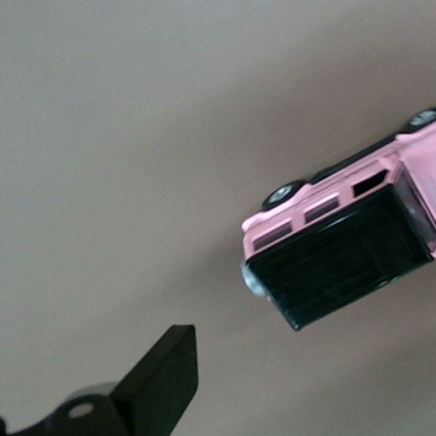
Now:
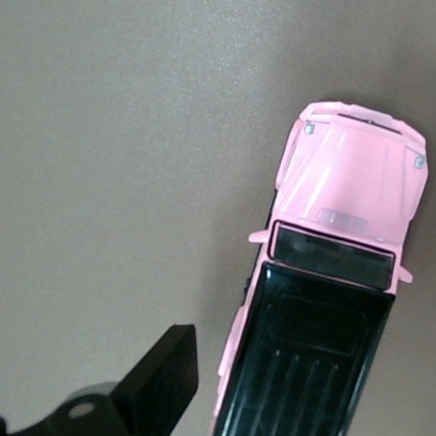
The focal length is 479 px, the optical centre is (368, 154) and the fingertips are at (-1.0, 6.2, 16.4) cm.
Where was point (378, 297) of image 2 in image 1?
[423, 253]
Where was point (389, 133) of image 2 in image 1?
out of view
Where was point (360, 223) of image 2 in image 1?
out of view
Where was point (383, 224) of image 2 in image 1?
out of view
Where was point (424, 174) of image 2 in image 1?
out of view
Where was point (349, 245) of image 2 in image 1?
[424, 209]
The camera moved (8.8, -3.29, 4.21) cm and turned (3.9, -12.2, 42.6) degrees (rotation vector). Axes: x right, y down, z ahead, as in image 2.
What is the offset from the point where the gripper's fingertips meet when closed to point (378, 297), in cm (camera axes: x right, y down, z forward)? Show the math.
Match in image 1: (423, 253)
Lens distortion: small
Without the rotation = (423, 253) rotated by (-3.9, 12.2, -42.6) degrees = (593, 185)
Shift in x = 593 − 378 = 215 px
Pixels from centre = 593 − 368 = 225 px
Depth = (focal length × move right − pixels from centre × move ahead) / shift = (479 × 8.8 − 225 × 4.21) / 215 = (4215.2 − 947.25) / 215 = 3267.95 / 215 = 15.2 cm
Right of the camera = (x − centre x) × depth / focal length = (378 − 368) × 15.2 / 479 = 0.3 cm
Down from the camera = (y − centre y) × depth / focal length = (297 − 154) × 15.2 / 479 = 4.5 cm
From the fingertips = (right, down, depth) − fingertips = (0.3, 4.5, 15.2) − (-1.0, 6.2, 16.4) = (1.3, -1.7, -1.2) cm
If I closed now, would that point be between the fingertips? maybe
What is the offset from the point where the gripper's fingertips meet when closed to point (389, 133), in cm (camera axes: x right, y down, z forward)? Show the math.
Match in image 1: out of view, so can't triangulate
Estimated depth ≈ 16.6 cm
Right of the camera = (x − centre x) × depth / focal length = (389 − 368) × 16.6 / 479 = 0.7 cm
Down from the camera = (y − centre y) × depth / focal length = (133 − 154) × 16.6 / 479 = -0.7 cm
From the fingertips = (right, down, depth) − fingertips = (0.7, -0.7, 16.6) − (-1.0, 6.2, 16.4) = (1.7, -6.9, 0.2) cm
If I closed now, would that point be between the fingertips? no
